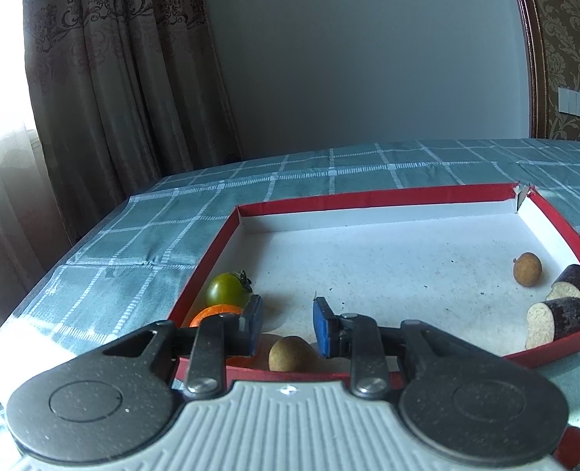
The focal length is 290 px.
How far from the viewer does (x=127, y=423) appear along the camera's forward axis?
46 millimetres

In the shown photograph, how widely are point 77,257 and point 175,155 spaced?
643 mm

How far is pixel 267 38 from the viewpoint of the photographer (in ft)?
3.175

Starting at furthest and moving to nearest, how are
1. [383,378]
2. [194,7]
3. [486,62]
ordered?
[194,7] > [486,62] > [383,378]

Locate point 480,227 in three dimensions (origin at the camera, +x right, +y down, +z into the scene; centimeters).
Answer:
(18.8, -0.7, 24.0)

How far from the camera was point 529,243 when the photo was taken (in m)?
0.204

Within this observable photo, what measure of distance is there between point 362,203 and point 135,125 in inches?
30.01

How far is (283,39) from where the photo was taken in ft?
3.136

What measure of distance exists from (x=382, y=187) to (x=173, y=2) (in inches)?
43.89

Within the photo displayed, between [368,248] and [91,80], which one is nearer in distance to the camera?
[368,248]

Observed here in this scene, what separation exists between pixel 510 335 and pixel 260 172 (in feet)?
1.487

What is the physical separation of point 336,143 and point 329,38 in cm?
43.6

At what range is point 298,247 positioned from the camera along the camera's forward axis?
272mm

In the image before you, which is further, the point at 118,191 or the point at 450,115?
the point at 450,115

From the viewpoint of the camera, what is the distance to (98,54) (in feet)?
1.780

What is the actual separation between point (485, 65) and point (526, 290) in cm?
100.4

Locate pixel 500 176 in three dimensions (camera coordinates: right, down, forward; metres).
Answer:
(0.310, -0.086, 0.336)

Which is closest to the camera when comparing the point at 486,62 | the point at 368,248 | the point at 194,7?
the point at 368,248

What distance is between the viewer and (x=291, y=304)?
0.688 feet

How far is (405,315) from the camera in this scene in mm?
181

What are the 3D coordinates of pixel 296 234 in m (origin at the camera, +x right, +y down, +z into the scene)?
(0.007, -0.001, 0.290)

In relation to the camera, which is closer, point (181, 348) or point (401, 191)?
point (181, 348)

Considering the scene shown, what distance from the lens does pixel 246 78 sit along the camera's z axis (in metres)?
1.091
